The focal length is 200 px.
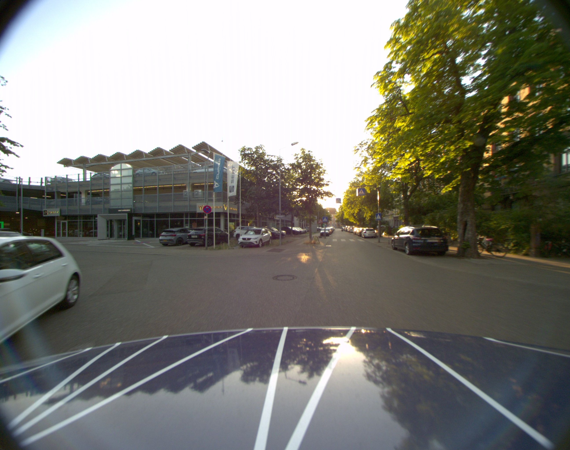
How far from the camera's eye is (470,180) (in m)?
9.74

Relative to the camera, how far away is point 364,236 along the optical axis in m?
28.9

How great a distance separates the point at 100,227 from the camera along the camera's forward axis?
23948 mm

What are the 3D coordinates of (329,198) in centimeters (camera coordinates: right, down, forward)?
(410, -270, 1909)

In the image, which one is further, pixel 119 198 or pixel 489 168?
pixel 119 198

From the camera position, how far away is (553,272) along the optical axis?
7219 millimetres

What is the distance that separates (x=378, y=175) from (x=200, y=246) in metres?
17.7

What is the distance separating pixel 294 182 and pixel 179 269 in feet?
43.8

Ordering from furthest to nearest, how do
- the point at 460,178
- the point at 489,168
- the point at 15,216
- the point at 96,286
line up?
the point at 15,216, the point at 460,178, the point at 489,168, the point at 96,286

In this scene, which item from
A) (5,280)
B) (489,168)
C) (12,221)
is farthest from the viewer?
(12,221)

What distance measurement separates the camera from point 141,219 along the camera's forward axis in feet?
81.3

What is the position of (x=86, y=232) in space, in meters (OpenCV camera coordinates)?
(-27.57, 0.75, 27.58)

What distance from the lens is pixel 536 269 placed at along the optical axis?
25.4ft

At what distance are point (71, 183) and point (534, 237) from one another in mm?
44327

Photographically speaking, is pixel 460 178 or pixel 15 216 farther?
pixel 15 216

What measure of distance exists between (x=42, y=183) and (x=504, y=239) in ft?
174

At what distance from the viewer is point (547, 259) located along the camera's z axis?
30.8 ft

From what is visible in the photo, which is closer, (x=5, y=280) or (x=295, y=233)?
(x=5, y=280)

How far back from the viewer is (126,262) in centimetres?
993

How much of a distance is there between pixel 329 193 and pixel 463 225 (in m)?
9.52

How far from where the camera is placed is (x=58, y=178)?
27.3 metres

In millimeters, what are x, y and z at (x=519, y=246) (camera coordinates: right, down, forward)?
(12268, 1015, 10546)

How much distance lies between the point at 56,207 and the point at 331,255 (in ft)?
124
